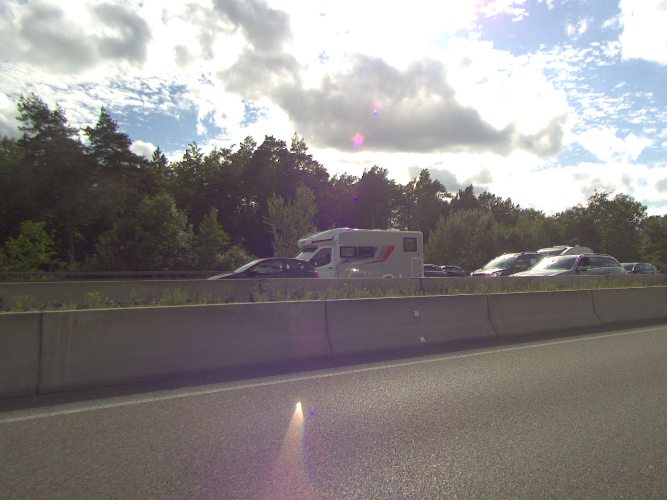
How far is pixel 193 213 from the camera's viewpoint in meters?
54.3

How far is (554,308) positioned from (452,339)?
326cm

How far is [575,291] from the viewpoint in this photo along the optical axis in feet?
31.7

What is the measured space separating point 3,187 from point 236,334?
52.8m

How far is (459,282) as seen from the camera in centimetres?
950

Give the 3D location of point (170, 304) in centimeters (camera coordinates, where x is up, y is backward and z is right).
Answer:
(-64, -536, -200)

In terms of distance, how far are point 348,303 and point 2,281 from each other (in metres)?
4.61

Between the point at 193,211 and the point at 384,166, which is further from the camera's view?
the point at 384,166

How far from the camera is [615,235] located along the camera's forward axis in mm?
64270

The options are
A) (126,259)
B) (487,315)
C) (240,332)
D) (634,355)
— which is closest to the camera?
(240,332)

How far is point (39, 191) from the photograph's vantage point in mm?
44573

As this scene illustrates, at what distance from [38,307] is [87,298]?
495 millimetres

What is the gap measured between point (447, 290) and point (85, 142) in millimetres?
49801

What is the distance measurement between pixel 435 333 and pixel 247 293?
3208 mm

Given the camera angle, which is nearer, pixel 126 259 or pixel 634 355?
pixel 634 355

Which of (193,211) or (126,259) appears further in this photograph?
(193,211)

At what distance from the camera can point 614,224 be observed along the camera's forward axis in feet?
209

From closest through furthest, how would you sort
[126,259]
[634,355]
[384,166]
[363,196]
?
[634,355] → [126,259] → [363,196] → [384,166]

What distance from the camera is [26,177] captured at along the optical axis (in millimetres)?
41626

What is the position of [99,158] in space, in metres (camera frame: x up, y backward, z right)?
(9.17, -45.51, -24.31)

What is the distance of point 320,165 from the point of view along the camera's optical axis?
65.1 m

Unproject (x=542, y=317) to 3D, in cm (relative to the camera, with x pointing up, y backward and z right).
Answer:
(-135, -889, 433)

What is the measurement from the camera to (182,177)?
175 ft
